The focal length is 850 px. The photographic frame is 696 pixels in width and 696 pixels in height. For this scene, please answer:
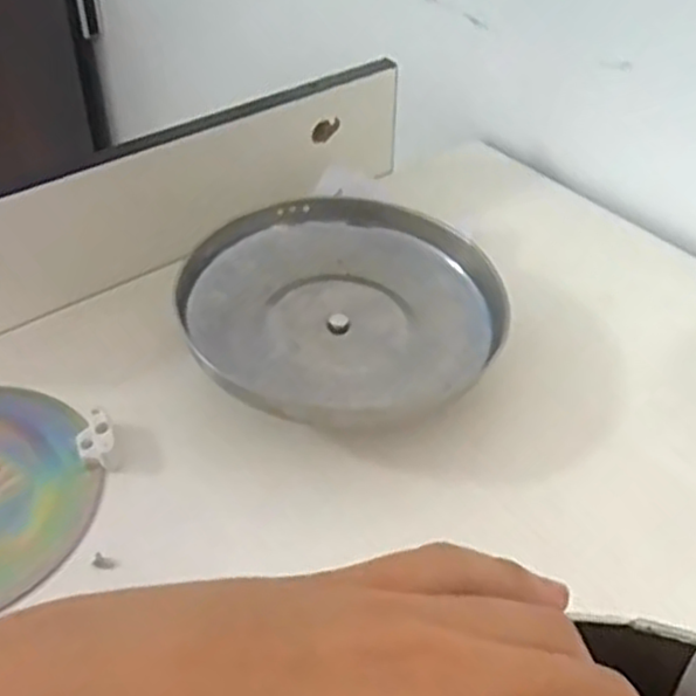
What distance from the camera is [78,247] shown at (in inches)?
21.06

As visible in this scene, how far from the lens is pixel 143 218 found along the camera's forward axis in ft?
1.80

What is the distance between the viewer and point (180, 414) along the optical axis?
1.593ft

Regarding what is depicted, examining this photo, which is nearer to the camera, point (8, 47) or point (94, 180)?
point (94, 180)

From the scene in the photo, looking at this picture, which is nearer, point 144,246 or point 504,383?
point 504,383

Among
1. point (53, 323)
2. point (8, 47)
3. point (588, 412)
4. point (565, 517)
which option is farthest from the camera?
point (8, 47)

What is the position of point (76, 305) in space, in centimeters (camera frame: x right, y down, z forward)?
(-18.0, -2.8, 55.8)

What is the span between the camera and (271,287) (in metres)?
0.54

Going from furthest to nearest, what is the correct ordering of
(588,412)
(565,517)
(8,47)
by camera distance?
(8,47) → (588,412) → (565,517)

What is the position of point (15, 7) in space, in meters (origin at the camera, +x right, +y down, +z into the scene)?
(-0.474, -0.486, 1.184)

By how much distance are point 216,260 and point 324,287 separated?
0.07 m

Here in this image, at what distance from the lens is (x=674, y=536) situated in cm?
44.1

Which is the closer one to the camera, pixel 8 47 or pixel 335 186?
pixel 335 186

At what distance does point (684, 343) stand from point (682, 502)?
0.412ft

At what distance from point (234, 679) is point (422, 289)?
0.38 m

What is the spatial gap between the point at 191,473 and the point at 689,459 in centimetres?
27.6

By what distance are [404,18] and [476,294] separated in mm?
1149

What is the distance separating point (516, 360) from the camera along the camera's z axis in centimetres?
50.9

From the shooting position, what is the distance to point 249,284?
532 millimetres

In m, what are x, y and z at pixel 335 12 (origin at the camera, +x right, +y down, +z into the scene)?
(-0.024, -0.615, 1.528)

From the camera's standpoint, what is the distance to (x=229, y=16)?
1.41 metres

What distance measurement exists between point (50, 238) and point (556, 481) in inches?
13.03

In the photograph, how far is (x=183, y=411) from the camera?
0.49m
